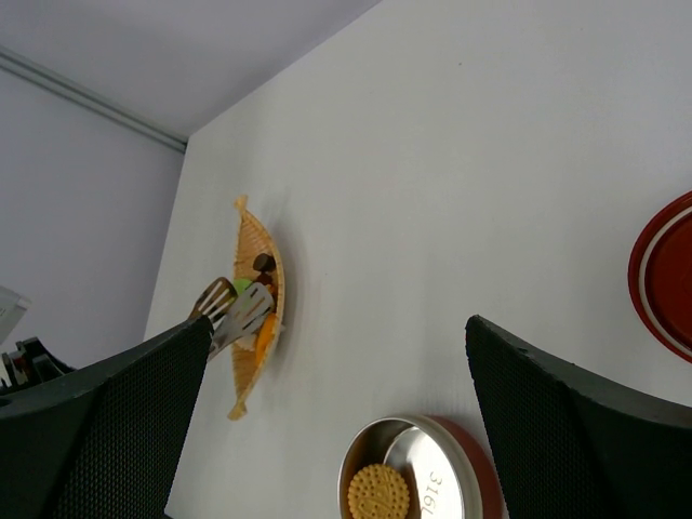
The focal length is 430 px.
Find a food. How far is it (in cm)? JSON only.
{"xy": [378, 491], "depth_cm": 32.8}
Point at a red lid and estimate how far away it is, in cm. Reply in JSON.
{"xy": [660, 276], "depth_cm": 25.9}
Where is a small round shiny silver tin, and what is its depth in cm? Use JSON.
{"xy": [443, 446], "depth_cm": 28.4}
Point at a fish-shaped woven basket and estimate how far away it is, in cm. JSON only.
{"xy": [255, 242], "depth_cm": 57.0}
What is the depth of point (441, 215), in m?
0.40
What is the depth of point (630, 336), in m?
0.27
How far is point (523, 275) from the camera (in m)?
0.33
